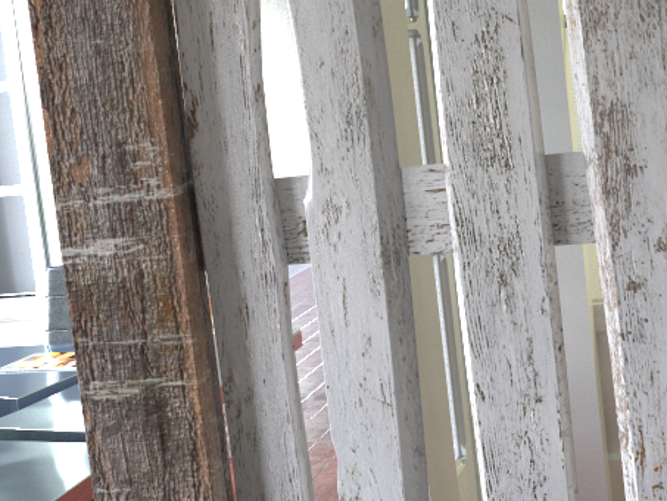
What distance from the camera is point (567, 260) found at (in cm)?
391

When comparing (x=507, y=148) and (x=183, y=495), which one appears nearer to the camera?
(x=507, y=148)

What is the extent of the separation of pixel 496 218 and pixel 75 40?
2.00 ft

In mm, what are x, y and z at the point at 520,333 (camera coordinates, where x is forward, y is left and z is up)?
(1693, -244, -108)

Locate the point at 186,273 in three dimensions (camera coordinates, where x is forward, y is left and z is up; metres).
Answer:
(1.78, 0.20, -0.03)

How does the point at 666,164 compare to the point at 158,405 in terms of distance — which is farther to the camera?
the point at 158,405

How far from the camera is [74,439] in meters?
3.55

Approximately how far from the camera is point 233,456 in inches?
72.7

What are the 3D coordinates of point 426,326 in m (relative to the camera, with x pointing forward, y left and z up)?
(2.10, -0.15, -0.12)

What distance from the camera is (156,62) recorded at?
174 cm

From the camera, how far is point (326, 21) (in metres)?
1.70

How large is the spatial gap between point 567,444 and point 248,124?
23.5 inches

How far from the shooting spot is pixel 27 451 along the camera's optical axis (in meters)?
3.41

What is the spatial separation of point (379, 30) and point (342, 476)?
1.99 ft

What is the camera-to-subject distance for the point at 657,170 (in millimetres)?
1601

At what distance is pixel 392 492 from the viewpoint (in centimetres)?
179

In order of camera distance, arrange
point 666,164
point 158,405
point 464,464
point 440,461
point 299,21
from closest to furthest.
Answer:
1. point 666,164
2. point 299,21
3. point 158,405
4. point 440,461
5. point 464,464

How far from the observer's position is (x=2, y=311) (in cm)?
565

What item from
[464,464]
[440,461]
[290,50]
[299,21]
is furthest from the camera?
[290,50]

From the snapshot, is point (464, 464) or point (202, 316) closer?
point (202, 316)

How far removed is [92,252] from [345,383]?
39 cm

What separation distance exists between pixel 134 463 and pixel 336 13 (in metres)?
0.68

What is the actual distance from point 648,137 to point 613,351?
28 cm
